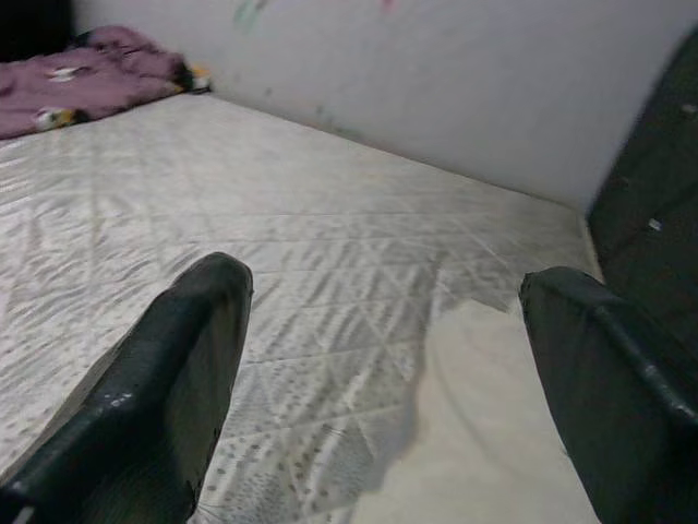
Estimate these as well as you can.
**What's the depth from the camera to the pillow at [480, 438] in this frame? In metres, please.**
Roughly 0.358 metres.

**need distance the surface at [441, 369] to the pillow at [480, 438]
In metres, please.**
Roughly 0.116 metres.

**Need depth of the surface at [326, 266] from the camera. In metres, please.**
Roughly 0.771 metres.

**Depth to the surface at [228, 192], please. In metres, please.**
Roughly 0.927 metres.

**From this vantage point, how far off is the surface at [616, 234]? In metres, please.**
Roughly 0.913 metres.

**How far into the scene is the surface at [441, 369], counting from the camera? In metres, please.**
Roughly 0.470 metres.

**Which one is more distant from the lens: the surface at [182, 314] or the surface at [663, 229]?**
The surface at [663, 229].

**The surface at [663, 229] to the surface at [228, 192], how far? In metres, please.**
Roughly 0.803 metres.

